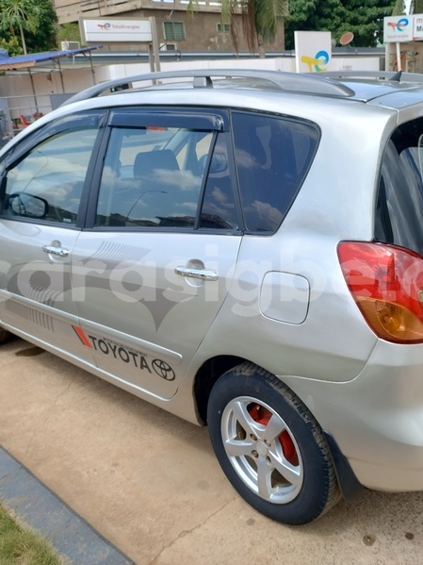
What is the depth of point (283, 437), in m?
2.02
